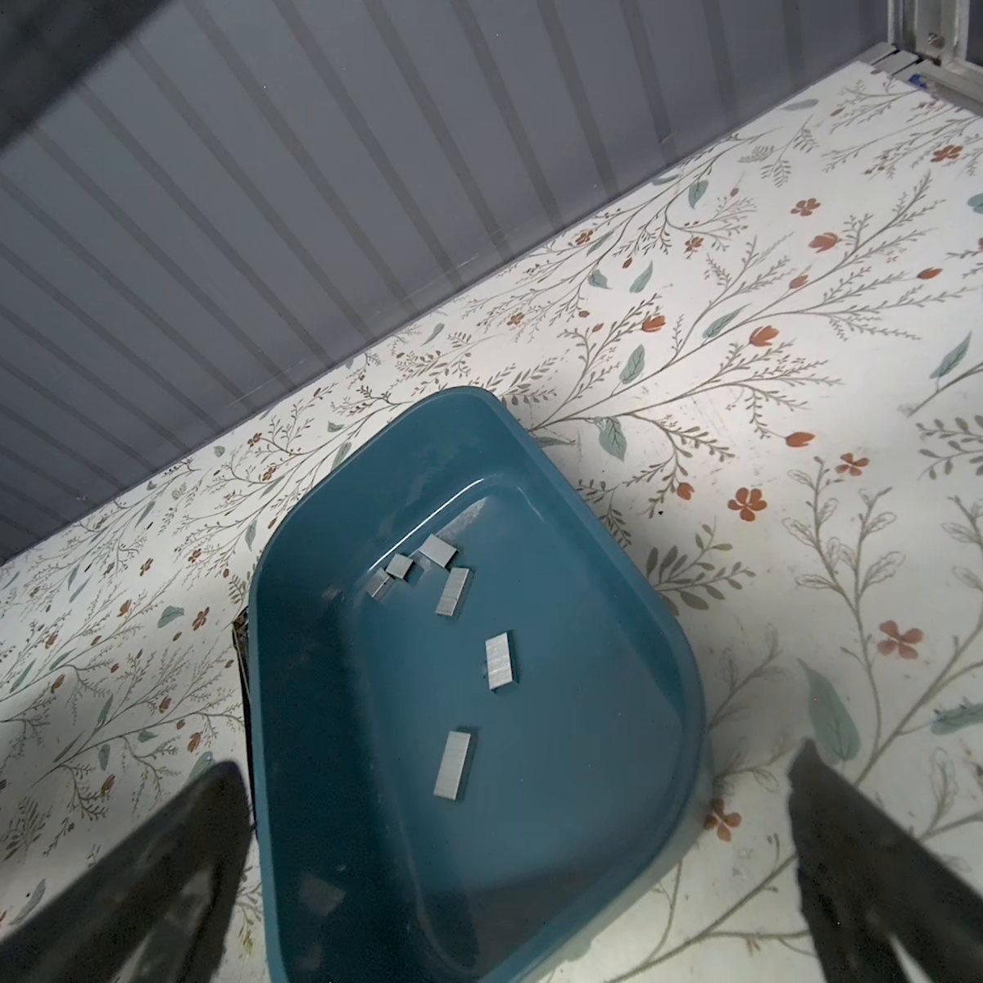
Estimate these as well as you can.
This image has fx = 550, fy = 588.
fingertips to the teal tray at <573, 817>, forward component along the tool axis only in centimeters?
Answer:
7.3 centimetres
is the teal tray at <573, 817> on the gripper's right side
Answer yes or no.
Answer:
yes
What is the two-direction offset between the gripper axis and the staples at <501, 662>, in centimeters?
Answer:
left: 0.7 centimetres and down: 10.4 centimetres
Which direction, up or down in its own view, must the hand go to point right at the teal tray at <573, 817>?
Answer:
down
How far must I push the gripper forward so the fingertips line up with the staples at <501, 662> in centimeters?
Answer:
13.7 centimetres
